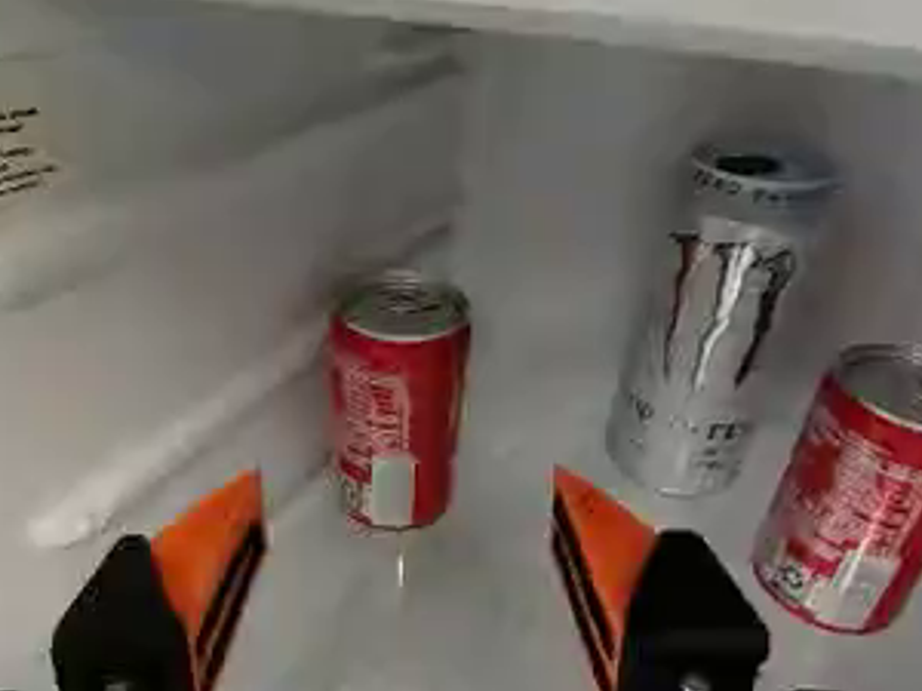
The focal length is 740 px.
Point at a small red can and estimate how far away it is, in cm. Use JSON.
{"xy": [401, 403], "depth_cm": 28.5}
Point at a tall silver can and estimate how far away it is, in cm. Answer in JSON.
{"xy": [717, 327], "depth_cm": 29.5}
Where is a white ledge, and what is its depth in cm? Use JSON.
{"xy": [619, 1], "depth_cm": 9.2}
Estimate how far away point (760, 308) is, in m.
0.288
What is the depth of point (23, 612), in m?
0.219
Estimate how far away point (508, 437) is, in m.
0.456
